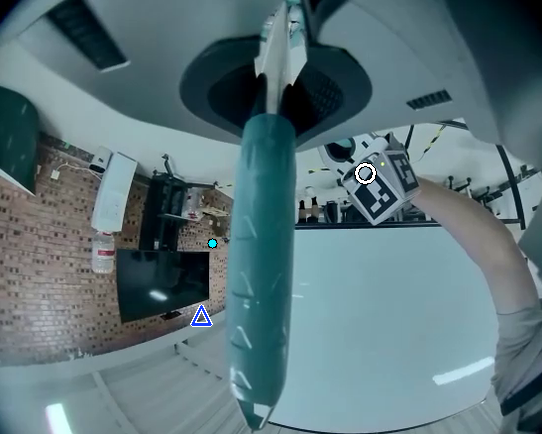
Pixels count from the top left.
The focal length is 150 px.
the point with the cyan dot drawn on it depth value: 9 ft
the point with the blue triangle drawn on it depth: 8 ft
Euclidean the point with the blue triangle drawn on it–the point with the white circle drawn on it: 11 ft
